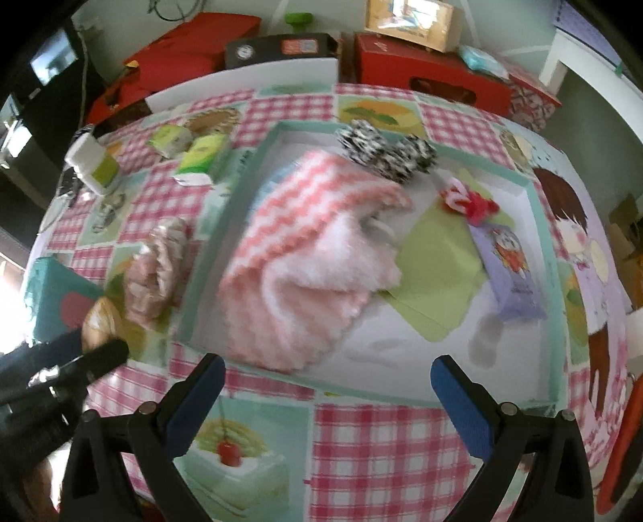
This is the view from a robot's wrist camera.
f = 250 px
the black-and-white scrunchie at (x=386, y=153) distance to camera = 6.9 in
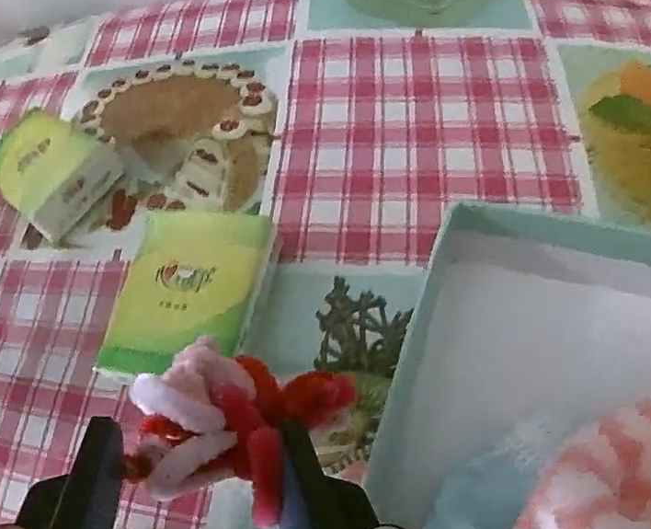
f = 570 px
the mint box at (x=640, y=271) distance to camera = 6.6 in
